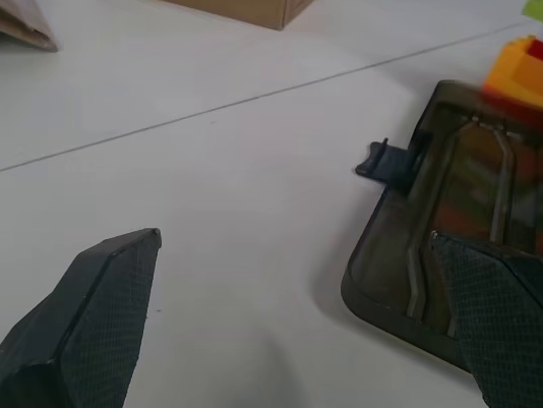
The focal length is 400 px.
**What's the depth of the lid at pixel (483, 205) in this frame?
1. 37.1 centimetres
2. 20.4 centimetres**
2.

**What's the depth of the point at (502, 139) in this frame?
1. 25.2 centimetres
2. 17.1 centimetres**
1.

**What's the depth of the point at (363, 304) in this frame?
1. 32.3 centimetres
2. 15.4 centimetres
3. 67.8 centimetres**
2.

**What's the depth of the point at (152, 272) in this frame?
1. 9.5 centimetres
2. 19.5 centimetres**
1.

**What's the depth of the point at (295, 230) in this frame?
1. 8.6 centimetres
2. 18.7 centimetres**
2.

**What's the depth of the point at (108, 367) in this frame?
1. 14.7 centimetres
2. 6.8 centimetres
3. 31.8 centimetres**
2.

